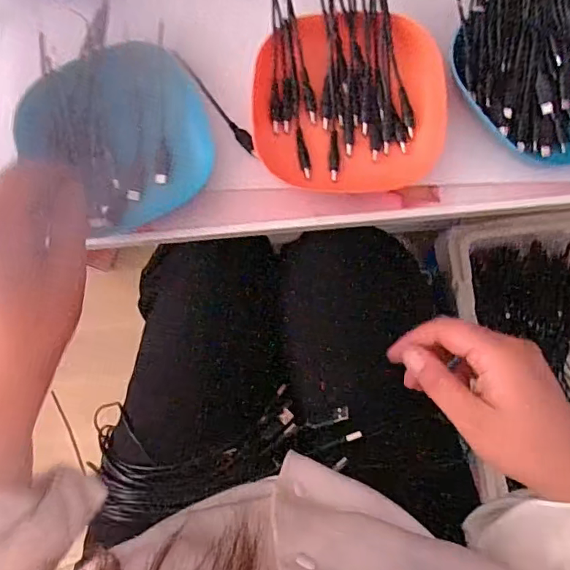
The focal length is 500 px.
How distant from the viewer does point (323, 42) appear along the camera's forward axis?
14.79 inches

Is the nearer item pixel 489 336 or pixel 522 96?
pixel 489 336

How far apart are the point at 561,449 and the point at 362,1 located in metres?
0.33

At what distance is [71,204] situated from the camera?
0.28 meters

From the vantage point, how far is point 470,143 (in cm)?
36.6

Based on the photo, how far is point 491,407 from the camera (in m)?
0.29

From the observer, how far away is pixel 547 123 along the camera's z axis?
36.9cm

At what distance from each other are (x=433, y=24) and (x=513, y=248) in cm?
46.1

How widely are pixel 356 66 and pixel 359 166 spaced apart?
0.246 feet

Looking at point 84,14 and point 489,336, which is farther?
point 84,14

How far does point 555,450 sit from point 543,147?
21.9 cm

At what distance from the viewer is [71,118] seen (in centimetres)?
37.9

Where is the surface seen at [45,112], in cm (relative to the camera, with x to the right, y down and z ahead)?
(-18.0, -13.0, 37.6)

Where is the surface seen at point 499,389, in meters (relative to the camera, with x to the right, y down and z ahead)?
(0.124, 0.060, 0.290)

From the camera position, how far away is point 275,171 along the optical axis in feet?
1.21

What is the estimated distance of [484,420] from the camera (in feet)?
0.95

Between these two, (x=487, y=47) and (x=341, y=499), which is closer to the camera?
(x=341, y=499)

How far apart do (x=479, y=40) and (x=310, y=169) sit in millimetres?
153

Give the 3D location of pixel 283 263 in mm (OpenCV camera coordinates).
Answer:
(-2, -20, 462)

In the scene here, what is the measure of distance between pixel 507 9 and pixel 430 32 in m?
0.06

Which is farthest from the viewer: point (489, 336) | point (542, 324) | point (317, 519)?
point (542, 324)

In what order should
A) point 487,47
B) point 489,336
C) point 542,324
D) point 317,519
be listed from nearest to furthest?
point 317,519
point 489,336
point 487,47
point 542,324

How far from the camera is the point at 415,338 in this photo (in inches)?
13.07
